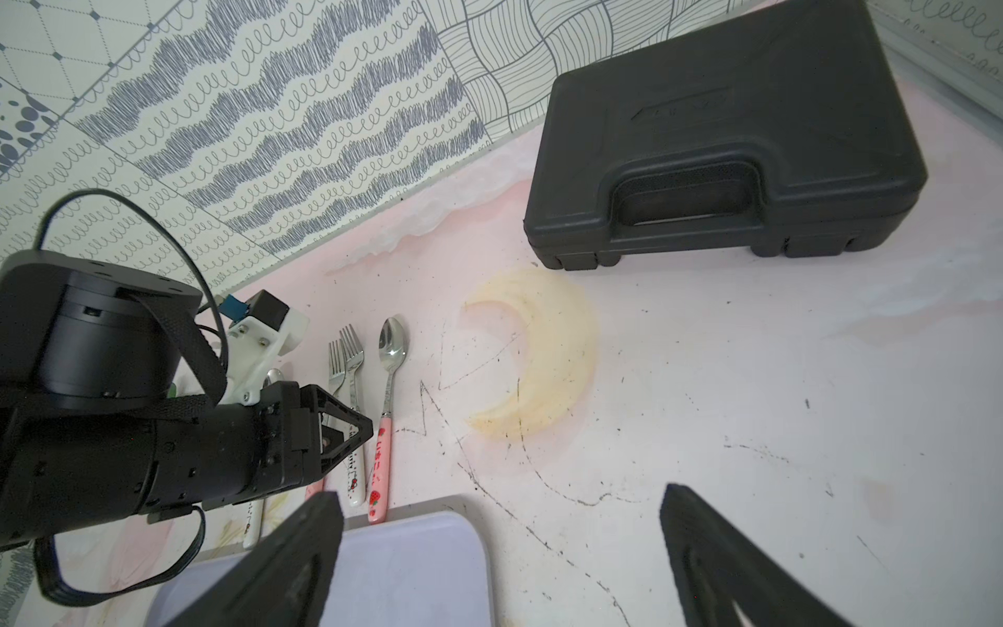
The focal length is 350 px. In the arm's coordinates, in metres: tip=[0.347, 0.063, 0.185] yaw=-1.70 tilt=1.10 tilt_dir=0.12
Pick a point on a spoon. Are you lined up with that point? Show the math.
Spoon: at (392, 334)
Where the gripper would land if it went straight down: (610, 536)
Error right in the picture ≈ -0.196 m
Error up in the picture ≈ 0.171 m
Picture right, in the arm's axes = (cos(yaw), sin(yaw)) = (cos(-1.70), sin(-1.70)) = (-0.129, -0.992)
Picture up, in the arm's axes = (-sin(yaw), cos(yaw)) = (0.992, -0.129)
Move = error right × picture right + error up × picture up = -0.196 × (-0.129, -0.992) + 0.171 × (0.992, -0.129) = (0.195, 0.172) m
Goal = tip + move = (0.347, 0.063) + (0.195, 0.172) = (0.542, 0.235) m
Distance to move = √(0.195² + 0.172²) = 0.260 m
Lined up (within 0.02 m)? 0.260 ≥ 0.02, so no
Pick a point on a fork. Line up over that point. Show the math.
Fork: at (350, 338)
Where the gripper would land if it went straight down: (610, 536)
Error right in the picture ≈ -0.272 m
Error up in the picture ≈ 0.190 m
Picture right, in the arm's axes = (cos(yaw), sin(yaw)) = (cos(-1.70), sin(-1.70)) = (-0.129, -0.992)
Picture up, in the arm's axes = (-sin(yaw), cos(yaw)) = (0.992, -0.129)
Move = error right × picture right + error up × picture up = -0.272 × (-0.129, -0.992) + 0.190 × (0.992, -0.129) = (0.224, 0.245) m
Goal = tip + move = (0.347, 0.063) + (0.224, 0.245) = (0.571, 0.308) m
Distance to move = √(0.224² + 0.245²) = 0.332 m
Lined up before the move (within 0.02 m)? 0.332 ≥ 0.02, so no
